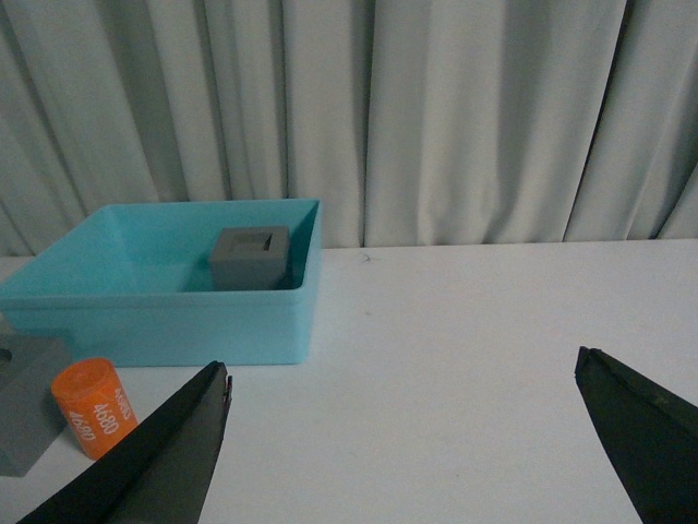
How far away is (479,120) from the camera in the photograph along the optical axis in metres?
0.60

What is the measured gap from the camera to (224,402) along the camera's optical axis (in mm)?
99

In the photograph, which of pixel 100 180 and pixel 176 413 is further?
pixel 100 180

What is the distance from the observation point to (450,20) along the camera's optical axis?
20.53 inches

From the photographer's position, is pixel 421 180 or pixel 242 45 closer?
pixel 242 45

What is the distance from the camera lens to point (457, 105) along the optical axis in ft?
1.93

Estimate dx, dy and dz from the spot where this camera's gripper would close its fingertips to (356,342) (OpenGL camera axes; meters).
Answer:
(0.000, -0.065, -0.409)

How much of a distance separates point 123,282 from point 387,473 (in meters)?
0.47

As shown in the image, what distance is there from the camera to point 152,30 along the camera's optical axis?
53.2 centimetres

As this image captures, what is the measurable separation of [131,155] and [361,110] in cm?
33.2

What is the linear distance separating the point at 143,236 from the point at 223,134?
0.629 feet

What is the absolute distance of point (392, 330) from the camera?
1.723ft

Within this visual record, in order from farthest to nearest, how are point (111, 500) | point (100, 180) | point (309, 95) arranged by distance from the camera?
point (100, 180)
point (309, 95)
point (111, 500)

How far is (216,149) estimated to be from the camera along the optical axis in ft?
2.01

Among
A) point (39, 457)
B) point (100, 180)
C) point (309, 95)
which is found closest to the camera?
point (39, 457)

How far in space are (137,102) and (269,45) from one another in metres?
0.20

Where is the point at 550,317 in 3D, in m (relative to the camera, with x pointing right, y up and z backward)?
(0.251, -0.063, -0.541)

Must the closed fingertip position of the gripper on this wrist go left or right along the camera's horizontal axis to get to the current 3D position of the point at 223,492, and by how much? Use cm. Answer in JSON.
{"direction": "left", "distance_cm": 11.1}

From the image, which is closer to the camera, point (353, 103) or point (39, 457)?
point (39, 457)

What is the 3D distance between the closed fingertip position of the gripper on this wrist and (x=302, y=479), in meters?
0.31

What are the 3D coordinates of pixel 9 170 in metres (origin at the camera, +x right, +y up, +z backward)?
(-0.494, 0.140, -0.624)

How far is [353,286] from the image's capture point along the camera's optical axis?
23.90 inches

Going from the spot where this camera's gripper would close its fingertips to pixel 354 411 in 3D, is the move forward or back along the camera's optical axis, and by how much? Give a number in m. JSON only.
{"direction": "forward", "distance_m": 0.321}

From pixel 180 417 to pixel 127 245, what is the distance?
643mm

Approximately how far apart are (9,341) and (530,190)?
0.67 m

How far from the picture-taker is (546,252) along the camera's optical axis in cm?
67.4

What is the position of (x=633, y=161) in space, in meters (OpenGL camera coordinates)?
(0.406, 0.152, -0.617)
